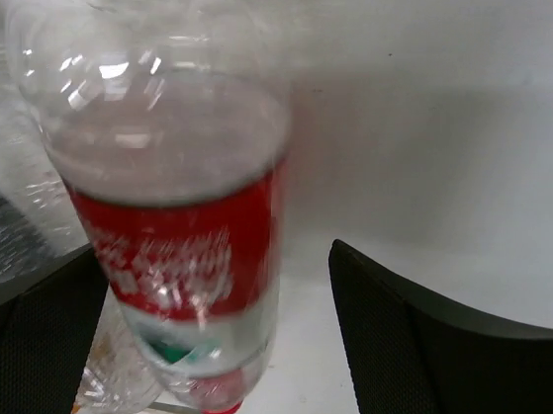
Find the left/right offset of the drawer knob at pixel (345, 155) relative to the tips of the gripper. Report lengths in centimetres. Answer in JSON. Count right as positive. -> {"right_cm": null}
